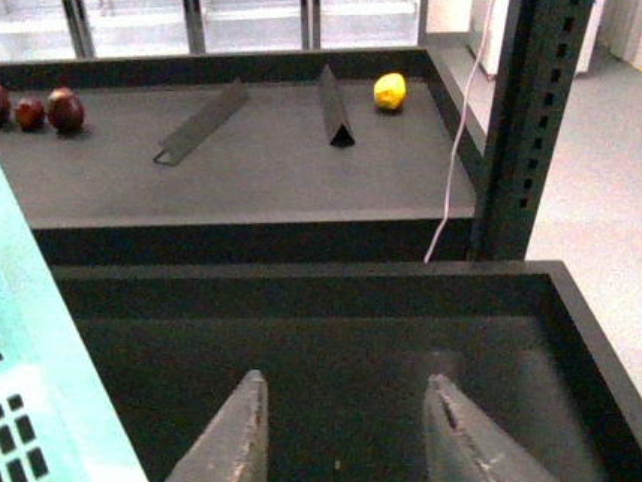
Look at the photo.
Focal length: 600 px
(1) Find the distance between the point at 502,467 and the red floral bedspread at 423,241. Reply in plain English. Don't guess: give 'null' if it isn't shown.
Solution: null
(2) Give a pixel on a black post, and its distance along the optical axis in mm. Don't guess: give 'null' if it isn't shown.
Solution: 549,75, 617 mm
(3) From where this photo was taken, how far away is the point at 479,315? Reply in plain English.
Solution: The scene depth at the point at 479,315 is 755 mm.
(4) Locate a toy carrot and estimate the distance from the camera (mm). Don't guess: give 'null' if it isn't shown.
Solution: null
